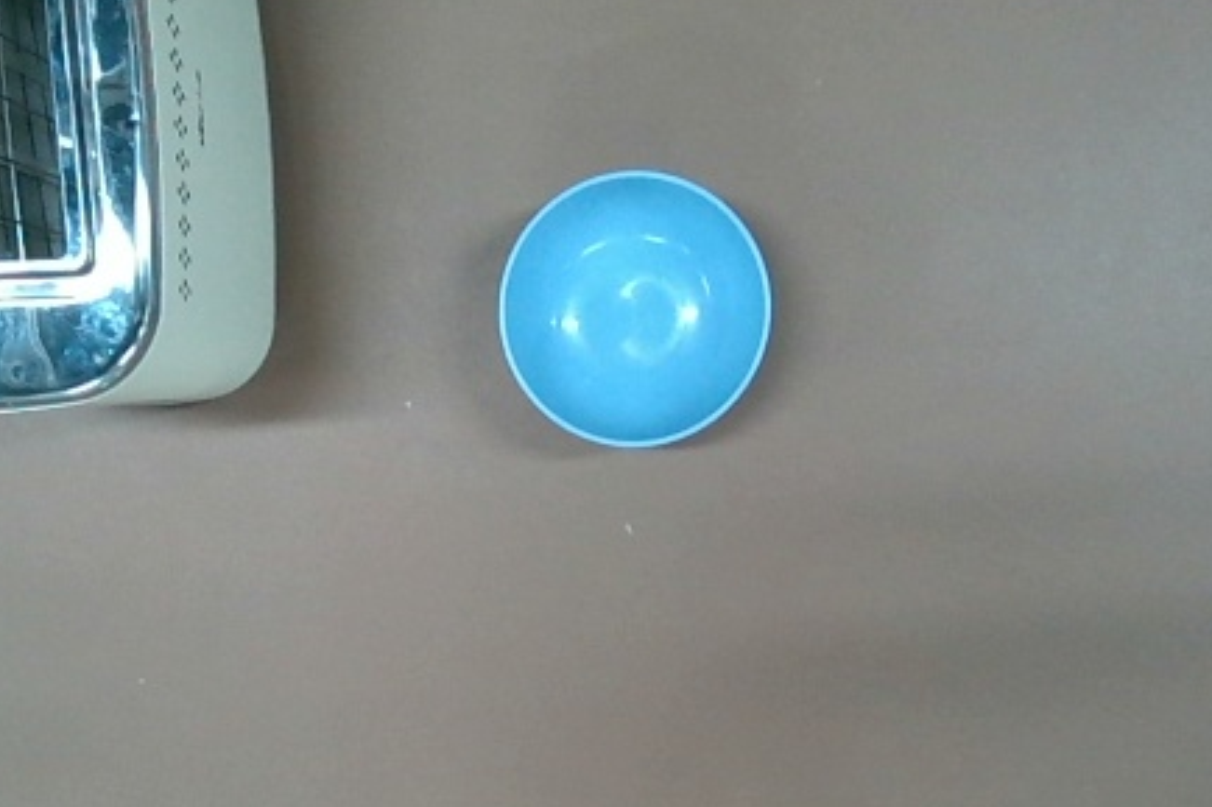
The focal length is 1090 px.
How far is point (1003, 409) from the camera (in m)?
0.588
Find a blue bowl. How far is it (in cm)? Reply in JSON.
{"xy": [632, 291], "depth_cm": 57.1}
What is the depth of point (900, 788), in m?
0.623
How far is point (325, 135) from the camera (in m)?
0.579
